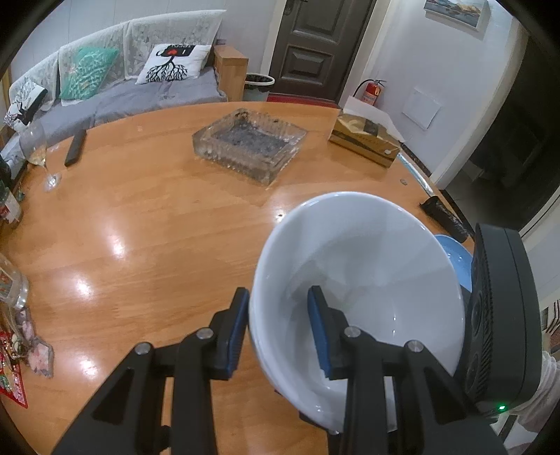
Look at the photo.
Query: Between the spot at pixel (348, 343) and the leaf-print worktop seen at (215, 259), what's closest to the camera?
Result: no leaf-print worktop in view
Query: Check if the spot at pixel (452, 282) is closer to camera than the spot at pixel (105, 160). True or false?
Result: true
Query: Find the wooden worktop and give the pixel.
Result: (158, 228)
